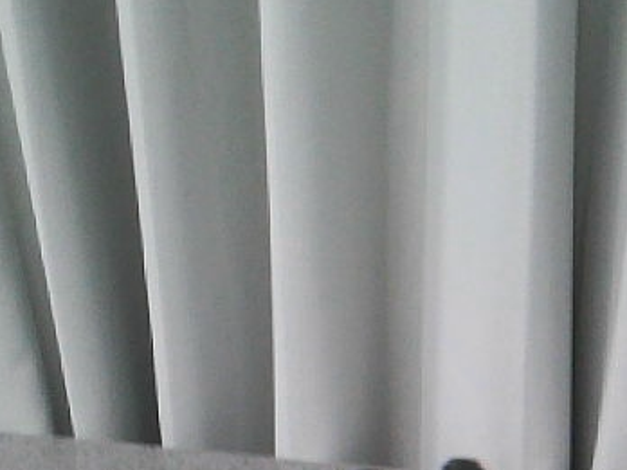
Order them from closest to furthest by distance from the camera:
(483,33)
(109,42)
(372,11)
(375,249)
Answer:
(483,33) → (372,11) → (375,249) → (109,42)

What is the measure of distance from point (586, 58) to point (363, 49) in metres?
0.126

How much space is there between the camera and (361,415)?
0.564 m

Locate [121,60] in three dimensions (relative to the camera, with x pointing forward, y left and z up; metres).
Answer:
(0.594, 0.121, 0.111)

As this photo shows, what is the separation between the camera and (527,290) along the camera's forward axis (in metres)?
0.486

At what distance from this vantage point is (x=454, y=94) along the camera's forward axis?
1.623 feet

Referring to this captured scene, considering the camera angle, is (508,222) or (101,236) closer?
(508,222)

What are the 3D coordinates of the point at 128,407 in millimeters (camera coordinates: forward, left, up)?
(628, 127, -120)

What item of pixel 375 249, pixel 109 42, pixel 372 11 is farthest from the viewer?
pixel 109 42

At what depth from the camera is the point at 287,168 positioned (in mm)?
523

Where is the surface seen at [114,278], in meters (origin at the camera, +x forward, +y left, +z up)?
(0.612, 0.132, -0.029)

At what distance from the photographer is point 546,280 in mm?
484

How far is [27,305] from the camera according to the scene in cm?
62.4

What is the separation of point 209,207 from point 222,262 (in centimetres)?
3.6

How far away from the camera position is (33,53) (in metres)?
0.557

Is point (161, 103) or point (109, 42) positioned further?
point (109, 42)

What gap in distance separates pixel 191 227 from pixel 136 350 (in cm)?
11.1

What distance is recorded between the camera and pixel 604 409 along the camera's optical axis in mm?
495

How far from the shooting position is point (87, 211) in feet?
1.946

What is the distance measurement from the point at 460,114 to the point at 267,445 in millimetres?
272

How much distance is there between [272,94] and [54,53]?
0.473 feet

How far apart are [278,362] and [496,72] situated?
226 mm

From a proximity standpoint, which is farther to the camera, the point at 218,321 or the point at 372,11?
the point at 218,321
